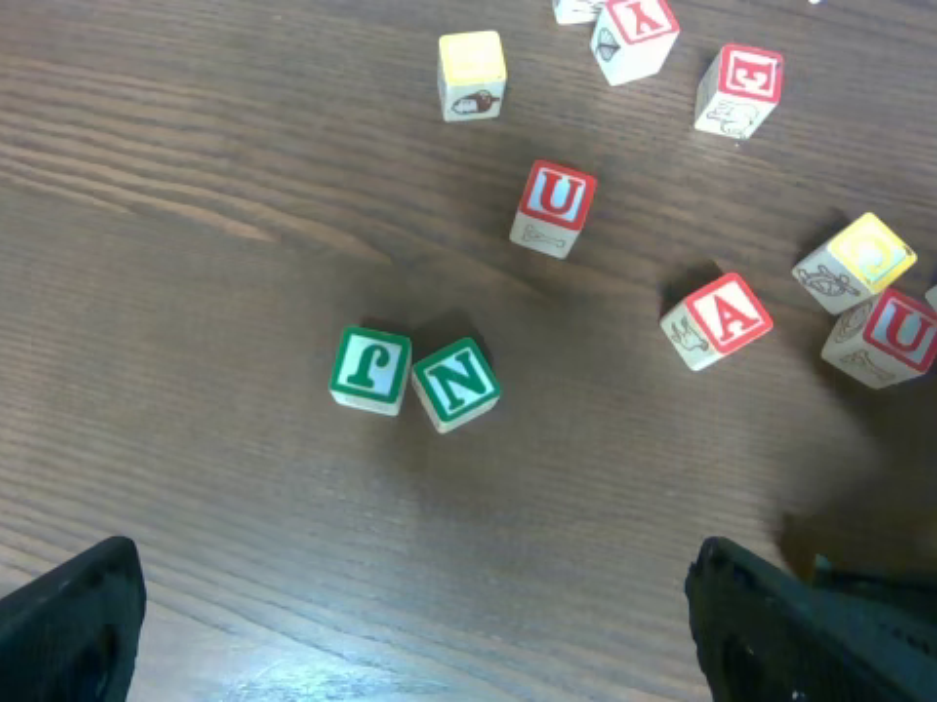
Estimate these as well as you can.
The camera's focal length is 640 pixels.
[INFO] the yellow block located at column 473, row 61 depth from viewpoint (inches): 12
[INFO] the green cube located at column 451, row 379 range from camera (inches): 11
